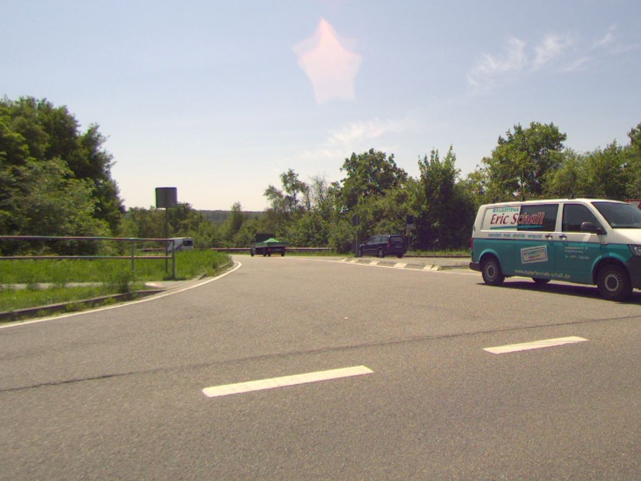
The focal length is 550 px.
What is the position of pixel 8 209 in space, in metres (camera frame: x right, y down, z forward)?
(-15.24, -1.55, 29.73)

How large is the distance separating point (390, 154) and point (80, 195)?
30323mm

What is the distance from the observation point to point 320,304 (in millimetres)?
9104

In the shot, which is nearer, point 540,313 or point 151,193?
point 540,313

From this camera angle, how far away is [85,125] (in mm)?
42913

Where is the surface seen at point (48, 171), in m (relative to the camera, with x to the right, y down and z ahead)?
(-14.67, -3.72, 32.50)

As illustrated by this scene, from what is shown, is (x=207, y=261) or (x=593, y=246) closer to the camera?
(x=593, y=246)

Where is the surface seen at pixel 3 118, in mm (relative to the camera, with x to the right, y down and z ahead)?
(-18812, -7100, 35946)

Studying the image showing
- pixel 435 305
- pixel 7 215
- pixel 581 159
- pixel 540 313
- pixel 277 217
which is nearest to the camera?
pixel 540 313

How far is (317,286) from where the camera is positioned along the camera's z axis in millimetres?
12147

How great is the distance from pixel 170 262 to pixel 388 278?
6.48 meters

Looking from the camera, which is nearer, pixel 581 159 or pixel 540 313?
pixel 540 313

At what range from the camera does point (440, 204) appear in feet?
129

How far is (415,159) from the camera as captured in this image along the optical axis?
3995 cm

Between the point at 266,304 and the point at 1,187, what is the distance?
96.1 feet

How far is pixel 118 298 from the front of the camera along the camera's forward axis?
432 inches

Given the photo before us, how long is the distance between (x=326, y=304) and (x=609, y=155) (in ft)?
106

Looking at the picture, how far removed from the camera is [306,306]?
905 cm

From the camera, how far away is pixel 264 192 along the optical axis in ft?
237

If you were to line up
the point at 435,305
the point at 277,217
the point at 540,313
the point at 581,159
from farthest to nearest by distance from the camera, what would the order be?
the point at 277,217 > the point at 581,159 > the point at 435,305 > the point at 540,313

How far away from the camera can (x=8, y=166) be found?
1312 inches

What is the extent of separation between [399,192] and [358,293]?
33.9 metres

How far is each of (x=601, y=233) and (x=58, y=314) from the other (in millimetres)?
9197
